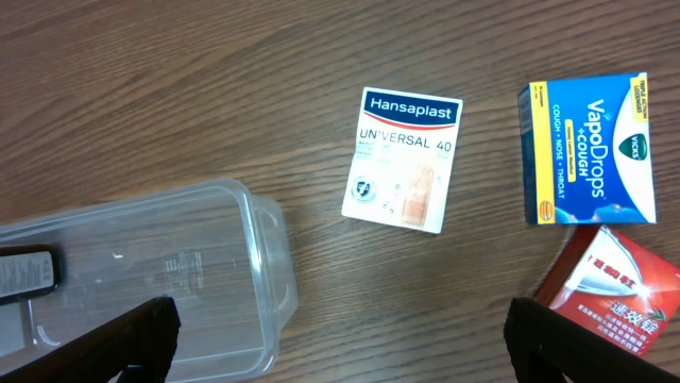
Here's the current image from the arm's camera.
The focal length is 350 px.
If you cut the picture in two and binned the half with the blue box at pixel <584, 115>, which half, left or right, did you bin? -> right
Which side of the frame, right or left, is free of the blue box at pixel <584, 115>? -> left
